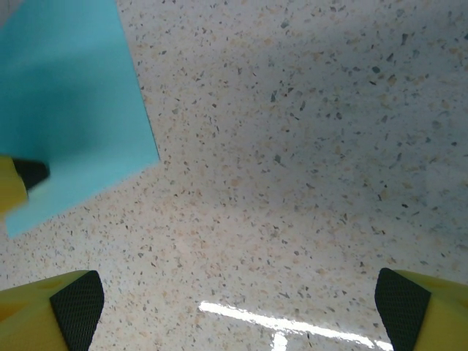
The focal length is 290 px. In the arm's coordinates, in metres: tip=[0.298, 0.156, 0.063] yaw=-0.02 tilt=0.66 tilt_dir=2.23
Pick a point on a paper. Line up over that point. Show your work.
Paper: at (74, 112)
Spot straight below the gripper: (288, 251)
Error right in the picture: about -0.166 m
Error up in the picture: about 0.092 m
Picture right, in the arm's axes = (cos(yaw), sin(yaw)) = (cos(-0.02), sin(-0.02)) = (1.000, -0.020)
Picture up, in the arm's axes = (-sin(yaw), cos(yaw)) = (0.020, 1.000)
Move = error right * picture right + error up * picture up = -0.166 * (1.000, -0.020) + 0.092 * (0.020, 1.000) = (-0.164, 0.095) m
New position = tip + move = (0.298, 0.156) + (-0.164, 0.095) = (0.134, 0.251) m
Length of the move = sqrt((-0.164)^2 + 0.095^2) = 0.190 m
Already lined up (within 0.02 m)? 0.190 >= 0.02, so no
